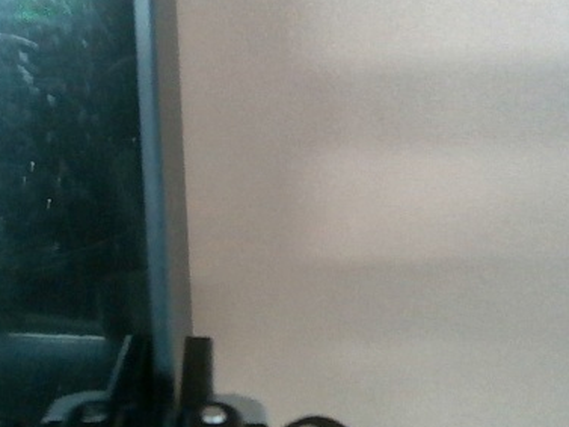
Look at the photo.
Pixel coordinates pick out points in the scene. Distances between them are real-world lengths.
The straight-line distance between point x=115, y=252 and point x=497, y=122 is 0.133 m.
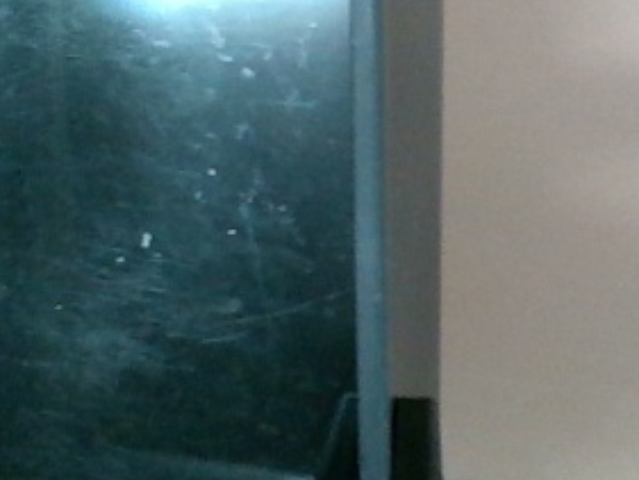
The straight-line distance between point x=410, y=128 and point x=321, y=394 is 0.107 m.
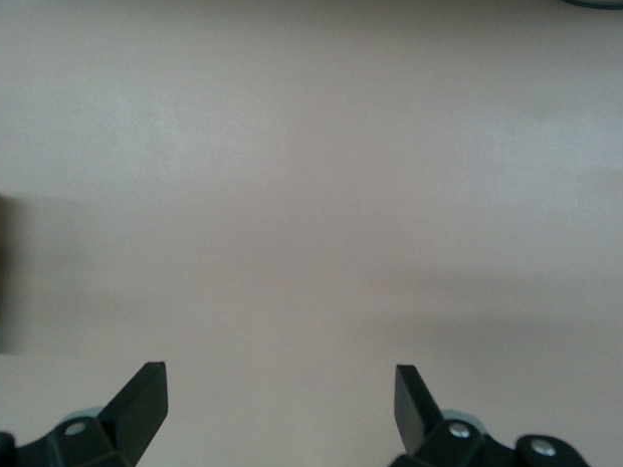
The straight-line distance between point x=10, y=443 and point x=468, y=370 is 0.575 m.
